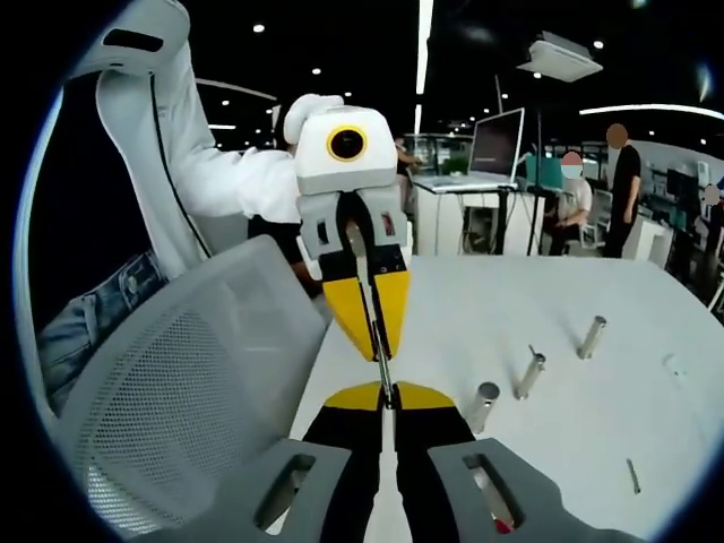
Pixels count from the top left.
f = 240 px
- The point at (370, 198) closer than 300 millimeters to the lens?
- Yes.
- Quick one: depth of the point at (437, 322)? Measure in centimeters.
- 35.0 centimeters or so.
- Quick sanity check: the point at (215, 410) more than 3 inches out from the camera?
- Yes.
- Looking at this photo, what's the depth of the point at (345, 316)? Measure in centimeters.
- Estimated at 12.4 centimeters.
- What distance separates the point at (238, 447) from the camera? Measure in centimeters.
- Estimated at 16.7 centimeters.
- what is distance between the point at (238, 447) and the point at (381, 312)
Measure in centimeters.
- I'd say 21.6 centimeters.
